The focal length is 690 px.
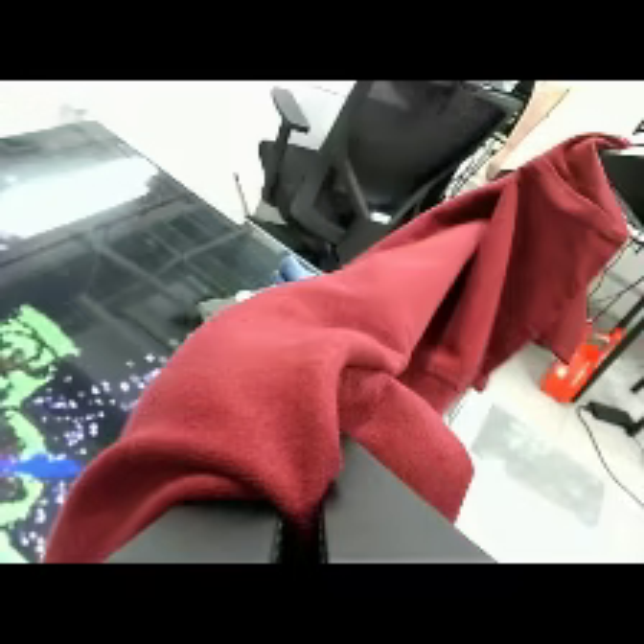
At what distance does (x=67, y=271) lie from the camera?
1.03m

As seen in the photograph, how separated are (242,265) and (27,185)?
0.38 meters

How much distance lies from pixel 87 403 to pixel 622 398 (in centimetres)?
283.7

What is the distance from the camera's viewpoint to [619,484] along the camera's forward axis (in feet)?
8.56

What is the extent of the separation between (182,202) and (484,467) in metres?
0.71

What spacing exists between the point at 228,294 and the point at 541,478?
598mm

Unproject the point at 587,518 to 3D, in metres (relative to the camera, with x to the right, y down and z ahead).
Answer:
(0.461, 0.298, 1.106)

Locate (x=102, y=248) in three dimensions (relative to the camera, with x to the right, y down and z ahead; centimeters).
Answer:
(-31.5, -13.5, 109.7)

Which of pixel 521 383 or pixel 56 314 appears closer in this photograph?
pixel 56 314

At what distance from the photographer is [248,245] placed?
1264 millimetres

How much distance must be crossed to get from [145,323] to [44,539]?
375mm

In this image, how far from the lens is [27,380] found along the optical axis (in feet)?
2.81

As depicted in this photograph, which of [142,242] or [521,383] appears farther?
[521,383]

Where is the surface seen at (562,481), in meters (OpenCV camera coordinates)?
(0.437, 0.248, 1.153)

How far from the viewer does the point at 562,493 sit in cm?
113.1

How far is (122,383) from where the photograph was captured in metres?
0.92

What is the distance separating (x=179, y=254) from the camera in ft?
3.82

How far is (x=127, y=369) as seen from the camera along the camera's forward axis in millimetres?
938

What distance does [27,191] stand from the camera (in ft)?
3.70

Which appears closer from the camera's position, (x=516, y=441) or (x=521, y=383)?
(x=516, y=441)

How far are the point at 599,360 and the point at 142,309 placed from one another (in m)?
2.16
